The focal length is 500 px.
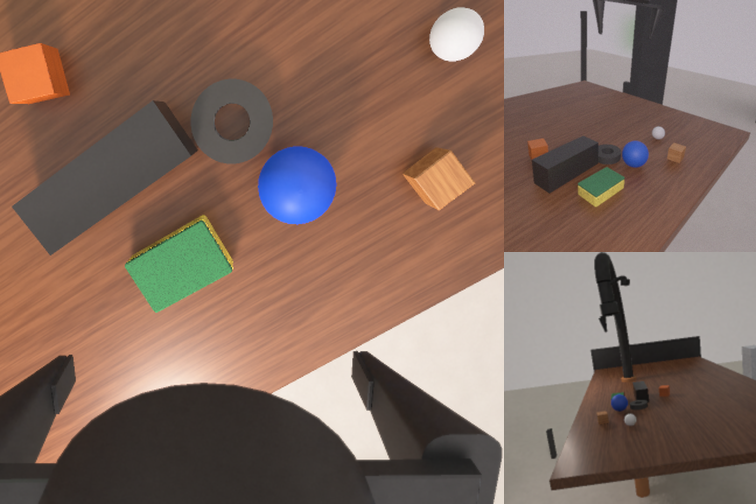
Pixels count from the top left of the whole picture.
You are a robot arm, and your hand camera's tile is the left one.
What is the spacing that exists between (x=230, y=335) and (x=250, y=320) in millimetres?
26

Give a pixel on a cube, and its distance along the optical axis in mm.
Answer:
(32, 73), 402 mm

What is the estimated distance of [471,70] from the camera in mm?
445

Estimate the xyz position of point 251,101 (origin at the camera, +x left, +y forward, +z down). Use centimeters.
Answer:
(0.1, 43.0, -13.0)

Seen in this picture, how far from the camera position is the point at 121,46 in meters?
0.43

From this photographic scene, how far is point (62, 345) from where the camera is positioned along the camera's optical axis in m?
0.51

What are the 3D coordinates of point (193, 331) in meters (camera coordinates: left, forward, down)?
(0.060, 0.509, 0.082)

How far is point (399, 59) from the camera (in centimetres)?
44.2

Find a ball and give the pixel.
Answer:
(296, 184)

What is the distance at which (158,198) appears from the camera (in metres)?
0.47

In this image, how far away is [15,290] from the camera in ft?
1.62

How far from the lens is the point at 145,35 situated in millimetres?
432

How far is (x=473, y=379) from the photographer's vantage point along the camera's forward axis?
136.4 centimetres

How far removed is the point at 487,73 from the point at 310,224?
0.20m

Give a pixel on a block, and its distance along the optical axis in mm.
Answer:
(105,176), 404 mm

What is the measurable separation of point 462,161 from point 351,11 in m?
0.17

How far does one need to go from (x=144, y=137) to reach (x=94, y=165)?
0.05 meters

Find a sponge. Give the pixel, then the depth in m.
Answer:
(180, 264), 0.457 m
